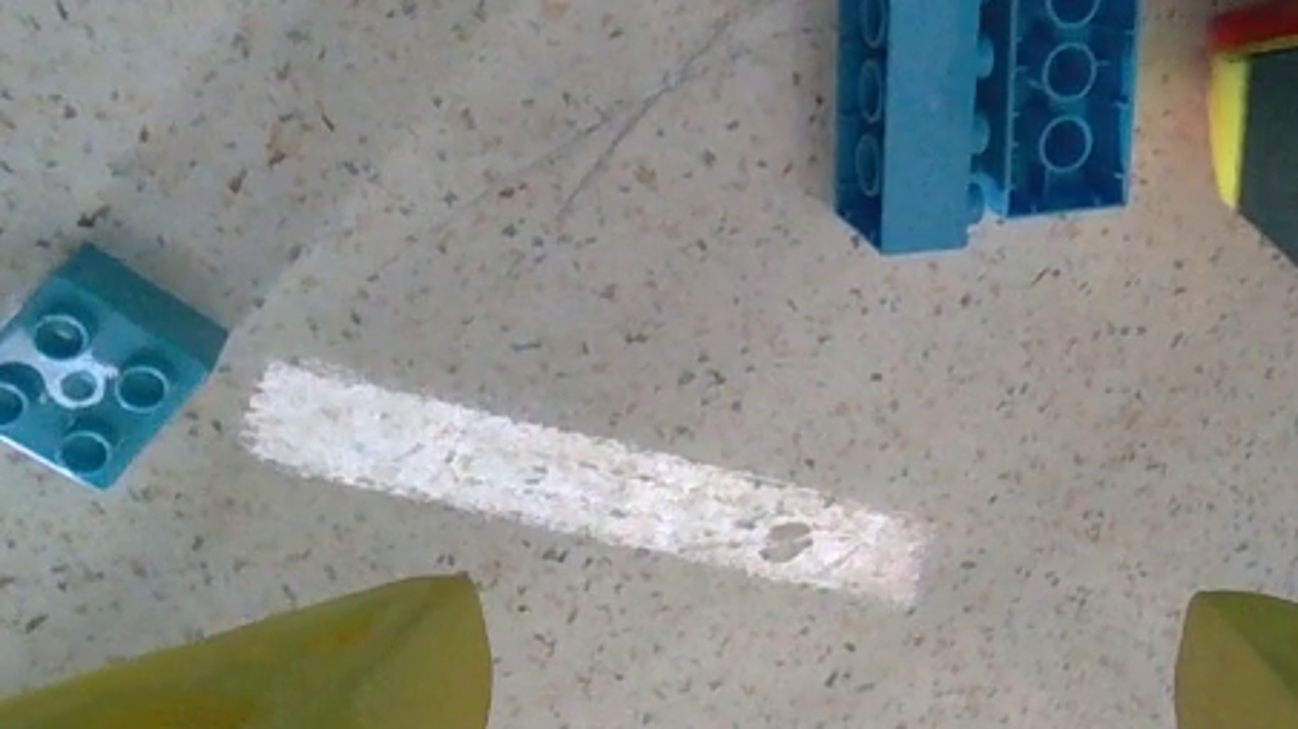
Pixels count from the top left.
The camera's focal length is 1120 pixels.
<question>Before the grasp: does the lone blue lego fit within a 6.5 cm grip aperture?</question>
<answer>yep</answer>
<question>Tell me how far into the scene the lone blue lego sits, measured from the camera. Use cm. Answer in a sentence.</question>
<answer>The lone blue lego is at a depth of 20.1 cm.</answer>
